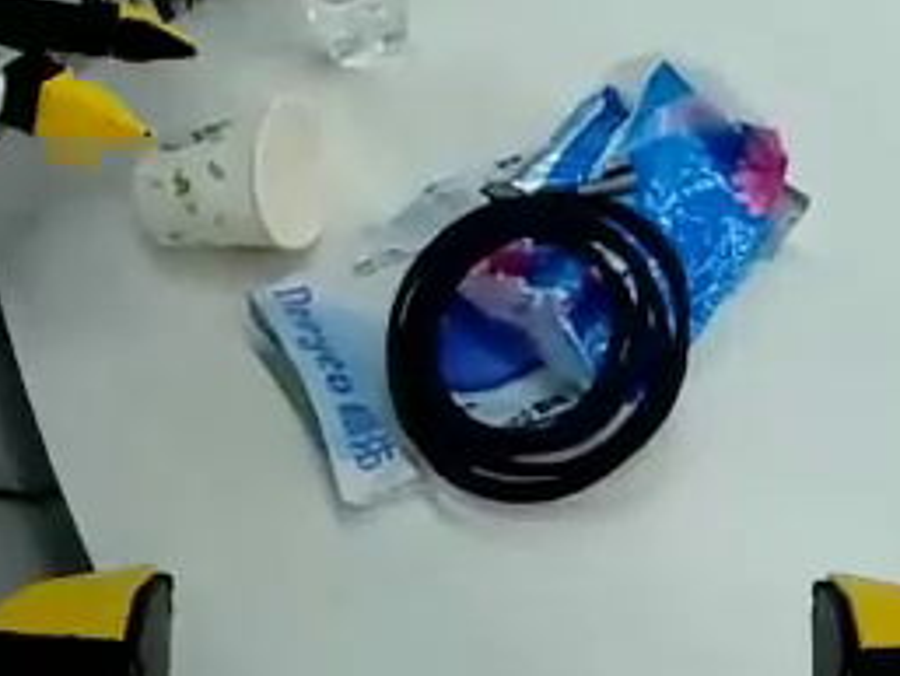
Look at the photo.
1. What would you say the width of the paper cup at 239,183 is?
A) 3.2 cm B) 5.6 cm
B
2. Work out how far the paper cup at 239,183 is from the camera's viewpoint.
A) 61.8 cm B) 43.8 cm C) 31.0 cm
C
